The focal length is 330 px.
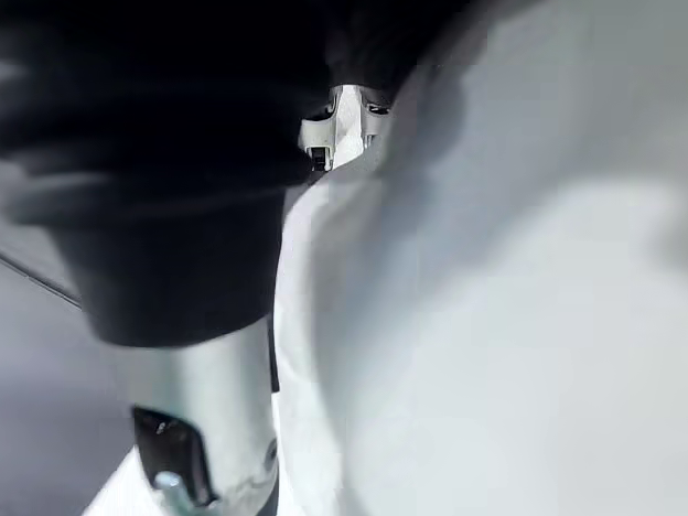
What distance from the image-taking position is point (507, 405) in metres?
0.079

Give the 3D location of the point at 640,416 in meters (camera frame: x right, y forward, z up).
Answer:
(0.053, 0.059, -0.028)

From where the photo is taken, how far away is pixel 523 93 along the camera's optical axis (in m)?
0.077

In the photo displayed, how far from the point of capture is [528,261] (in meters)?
0.076

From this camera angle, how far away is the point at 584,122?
0.071 m

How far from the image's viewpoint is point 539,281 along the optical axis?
0.241 feet

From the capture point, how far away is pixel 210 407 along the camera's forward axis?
0.062 metres

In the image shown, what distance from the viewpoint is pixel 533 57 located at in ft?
0.245

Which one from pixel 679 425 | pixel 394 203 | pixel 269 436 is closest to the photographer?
pixel 679 425

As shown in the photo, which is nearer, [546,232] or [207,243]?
[207,243]

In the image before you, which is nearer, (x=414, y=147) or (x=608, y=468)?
(x=608, y=468)

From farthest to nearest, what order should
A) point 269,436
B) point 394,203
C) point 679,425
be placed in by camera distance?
point 394,203
point 269,436
point 679,425

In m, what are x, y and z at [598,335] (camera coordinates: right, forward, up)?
(0.048, 0.063, -0.015)

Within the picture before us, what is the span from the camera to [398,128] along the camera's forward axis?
0.087 m

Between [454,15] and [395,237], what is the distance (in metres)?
0.061

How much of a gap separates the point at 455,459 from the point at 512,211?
6.0 centimetres

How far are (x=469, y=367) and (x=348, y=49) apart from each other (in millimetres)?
79

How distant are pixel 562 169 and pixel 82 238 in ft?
0.303

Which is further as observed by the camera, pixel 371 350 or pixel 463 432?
pixel 371 350

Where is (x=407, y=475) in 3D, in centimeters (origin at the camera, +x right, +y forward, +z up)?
(1.6, 8.4, -5.6)

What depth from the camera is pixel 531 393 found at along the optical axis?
0.076 m
